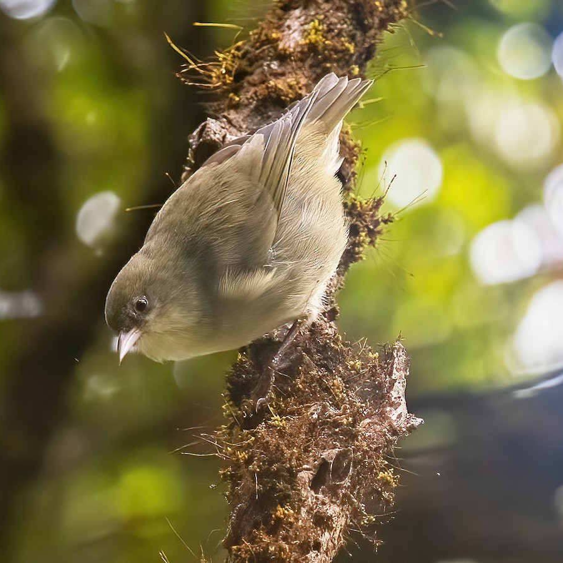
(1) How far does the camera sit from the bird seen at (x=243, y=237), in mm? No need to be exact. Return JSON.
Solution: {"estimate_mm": 186}
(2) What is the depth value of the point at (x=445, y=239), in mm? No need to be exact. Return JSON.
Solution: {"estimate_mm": 191}
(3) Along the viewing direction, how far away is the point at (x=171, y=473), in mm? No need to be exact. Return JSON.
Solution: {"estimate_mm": 192}
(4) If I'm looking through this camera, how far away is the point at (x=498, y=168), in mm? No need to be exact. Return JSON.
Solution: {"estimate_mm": 198}
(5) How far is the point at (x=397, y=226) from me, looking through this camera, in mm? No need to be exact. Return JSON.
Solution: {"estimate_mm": 188}
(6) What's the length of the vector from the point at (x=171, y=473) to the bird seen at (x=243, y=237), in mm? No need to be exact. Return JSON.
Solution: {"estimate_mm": 66}
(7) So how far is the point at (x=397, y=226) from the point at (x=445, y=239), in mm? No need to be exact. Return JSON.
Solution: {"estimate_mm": 14}
